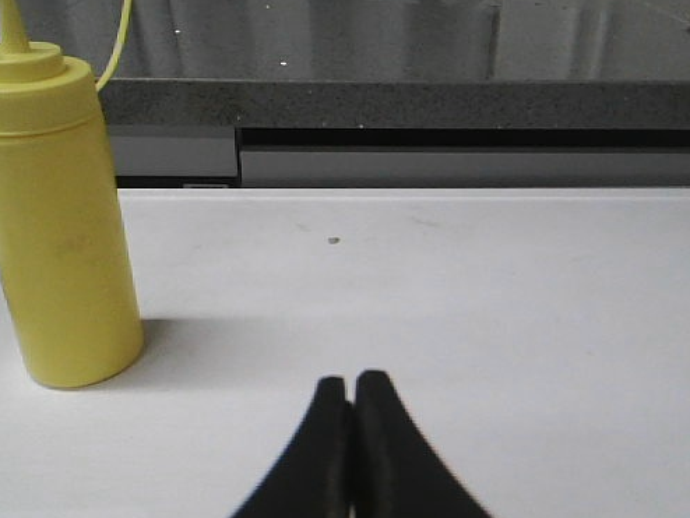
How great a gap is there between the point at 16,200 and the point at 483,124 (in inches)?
14.32

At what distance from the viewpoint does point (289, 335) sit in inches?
16.37

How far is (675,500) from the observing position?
0.310m

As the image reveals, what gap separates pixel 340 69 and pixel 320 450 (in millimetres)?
514

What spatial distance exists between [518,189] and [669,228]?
122 mm

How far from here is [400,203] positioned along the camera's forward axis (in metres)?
0.568

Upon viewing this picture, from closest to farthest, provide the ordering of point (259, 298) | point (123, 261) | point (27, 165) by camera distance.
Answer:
point (27, 165) < point (123, 261) < point (259, 298)

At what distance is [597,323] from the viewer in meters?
0.424

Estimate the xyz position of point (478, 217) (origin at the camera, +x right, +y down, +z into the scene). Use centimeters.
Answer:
(10.7, -3.4, 54.8)

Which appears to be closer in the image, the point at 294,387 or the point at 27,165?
the point at 27,165

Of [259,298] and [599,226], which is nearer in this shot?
[259,298]

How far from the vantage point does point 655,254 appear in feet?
1.626

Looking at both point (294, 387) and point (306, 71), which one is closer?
point (294, 387)

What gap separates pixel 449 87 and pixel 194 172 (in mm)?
228

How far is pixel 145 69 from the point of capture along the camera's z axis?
0.567 meters

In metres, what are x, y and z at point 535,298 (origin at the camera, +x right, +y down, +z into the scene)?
(0.124, 0.025, 0.449)

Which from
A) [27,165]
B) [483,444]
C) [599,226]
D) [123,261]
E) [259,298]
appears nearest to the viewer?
[27,165]

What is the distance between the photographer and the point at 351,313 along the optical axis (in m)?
0.435

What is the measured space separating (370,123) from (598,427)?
0.301 m

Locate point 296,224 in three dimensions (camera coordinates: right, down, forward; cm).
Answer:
(-3.8, -2.7, 53.8)

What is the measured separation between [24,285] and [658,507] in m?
0.310

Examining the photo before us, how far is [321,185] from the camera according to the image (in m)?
0.602

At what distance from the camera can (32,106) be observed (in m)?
0.298
